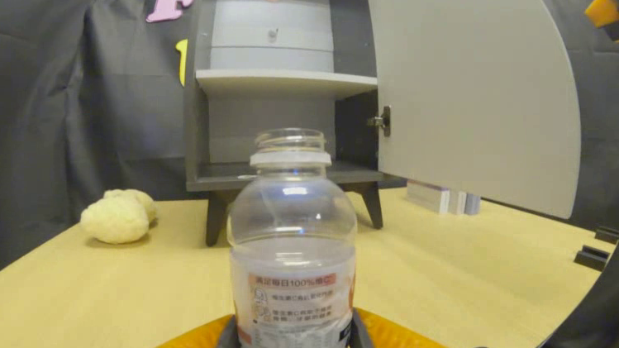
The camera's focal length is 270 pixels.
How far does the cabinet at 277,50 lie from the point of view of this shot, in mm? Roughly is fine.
Roughly 699 millimetres.
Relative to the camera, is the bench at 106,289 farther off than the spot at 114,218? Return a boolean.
false
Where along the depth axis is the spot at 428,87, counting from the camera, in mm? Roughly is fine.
358 millimetres, roughly.
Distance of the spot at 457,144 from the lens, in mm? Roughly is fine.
316 millimetres or so.
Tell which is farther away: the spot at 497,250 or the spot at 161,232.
That's the spot at 161,232.
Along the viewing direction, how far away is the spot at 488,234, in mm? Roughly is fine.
Roughly 486 millimetres.
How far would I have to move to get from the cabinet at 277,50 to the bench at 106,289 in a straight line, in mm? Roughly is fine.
About 772 millimetres.
